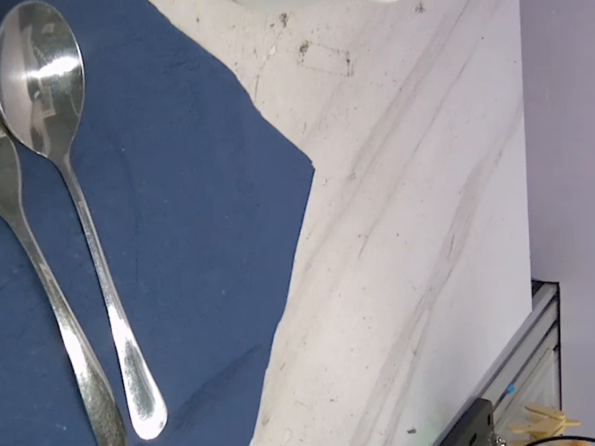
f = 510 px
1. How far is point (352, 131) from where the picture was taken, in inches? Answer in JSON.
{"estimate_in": 13.2}
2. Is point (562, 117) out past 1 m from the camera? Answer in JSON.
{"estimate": false}
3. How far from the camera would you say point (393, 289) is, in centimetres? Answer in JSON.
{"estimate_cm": 38.5}
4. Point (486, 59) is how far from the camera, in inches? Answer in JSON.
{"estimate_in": 19.6}
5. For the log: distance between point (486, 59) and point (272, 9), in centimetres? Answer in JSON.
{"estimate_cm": 29.0}
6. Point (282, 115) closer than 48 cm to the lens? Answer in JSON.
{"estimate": true}
